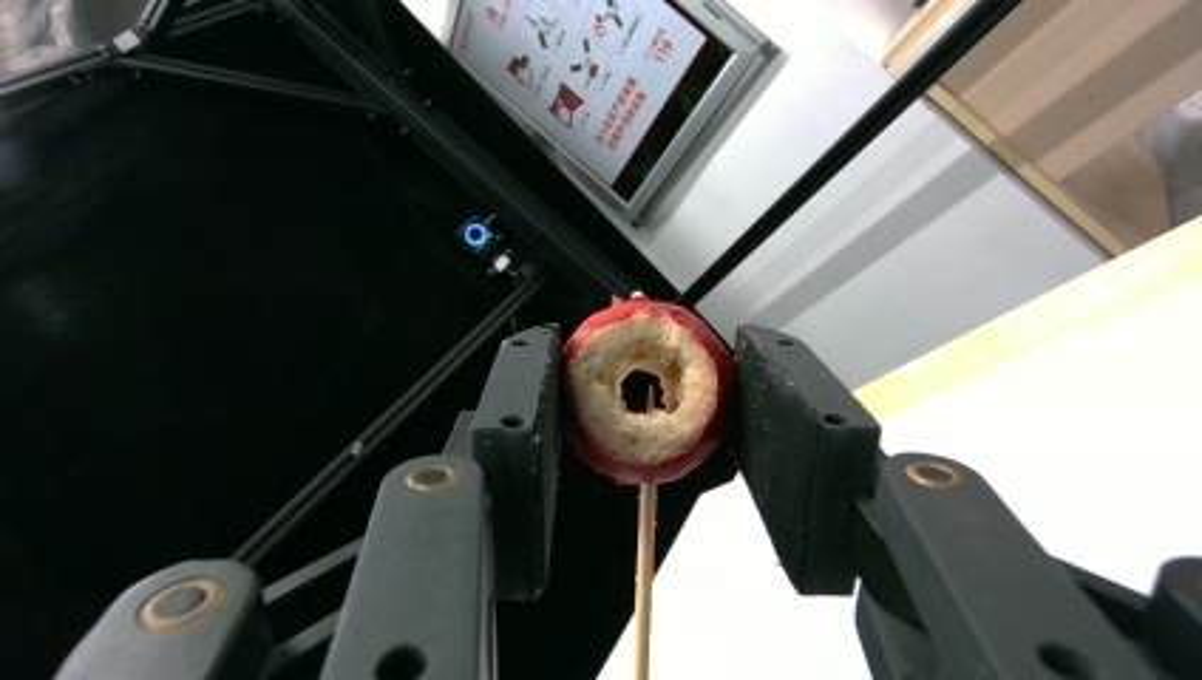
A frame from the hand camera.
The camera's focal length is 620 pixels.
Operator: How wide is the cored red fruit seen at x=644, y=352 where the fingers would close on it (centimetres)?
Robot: about 2.5 cm
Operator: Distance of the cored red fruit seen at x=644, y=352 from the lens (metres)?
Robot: about 0.094 m
